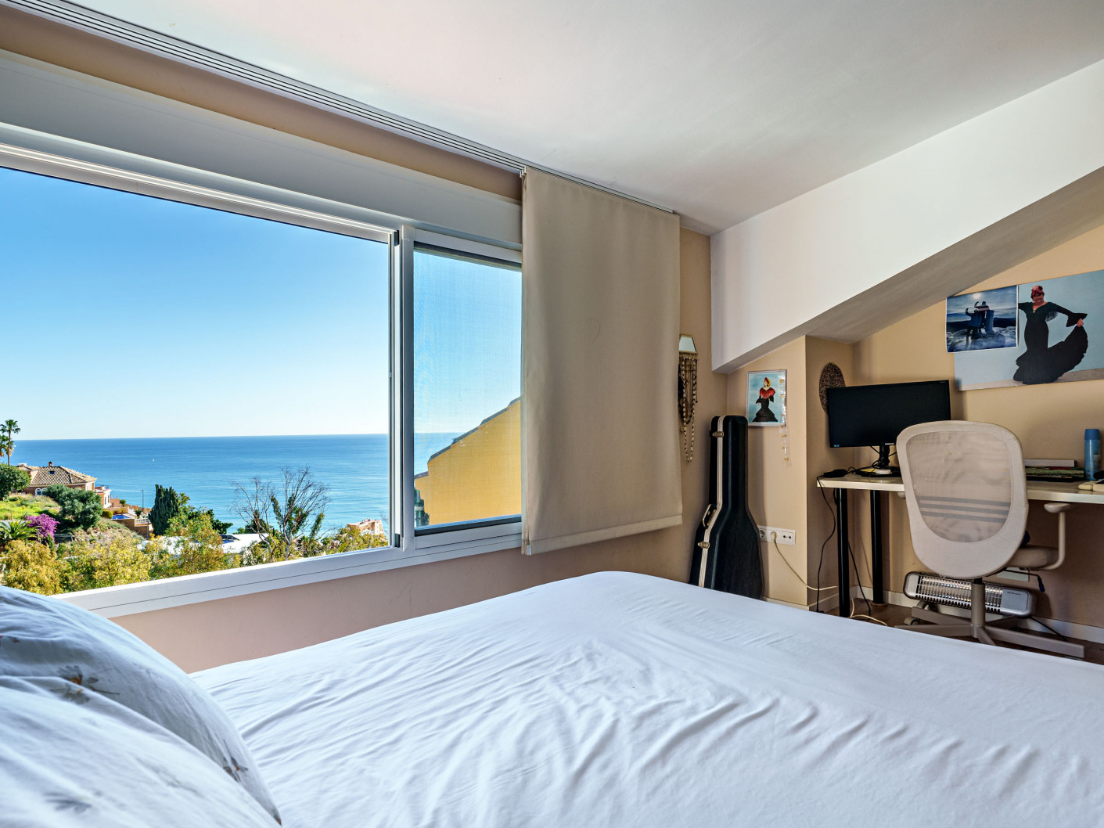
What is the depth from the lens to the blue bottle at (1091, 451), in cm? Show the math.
Opposite edges: (1092, 428), (1092, 481)
True size across the line of sight ≈ 25.3 cm
Apparent size = 481 − 428 = 53 px
Focal length ≈ 630 px
Depth = focal length × true size / apparent size = 630 × 25.3 / 53 = 300.7 cm
